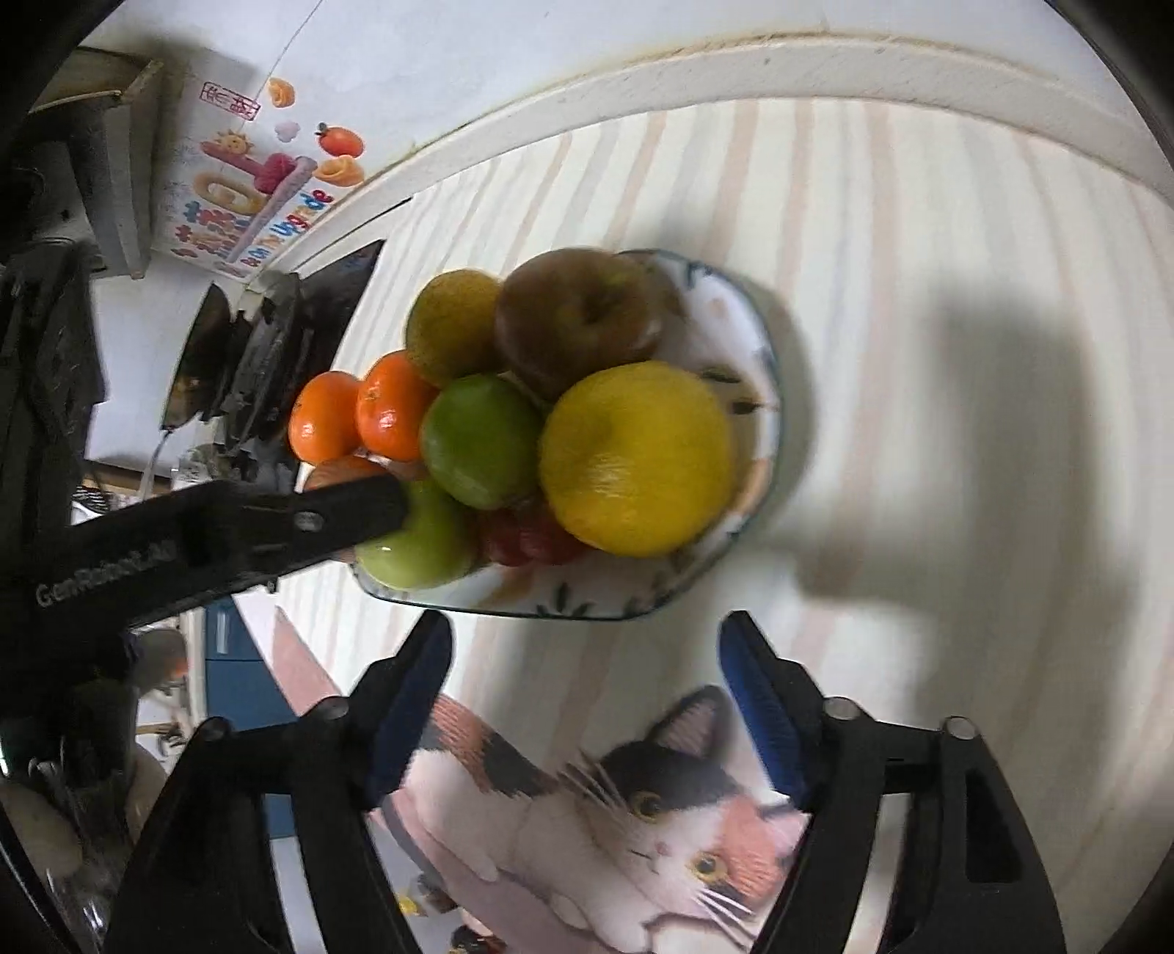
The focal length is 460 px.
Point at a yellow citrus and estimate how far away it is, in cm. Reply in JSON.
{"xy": [635, 459], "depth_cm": 12.2}
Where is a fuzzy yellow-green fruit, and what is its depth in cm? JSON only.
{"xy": [456, 323], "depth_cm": 17.7}
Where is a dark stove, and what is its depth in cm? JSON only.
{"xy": [250, 353], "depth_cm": 51.2}
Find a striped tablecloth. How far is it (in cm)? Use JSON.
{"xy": [918, 294], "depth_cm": 13.4}
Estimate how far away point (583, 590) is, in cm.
17.4
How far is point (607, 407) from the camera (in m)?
0.124
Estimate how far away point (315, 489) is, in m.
0.109
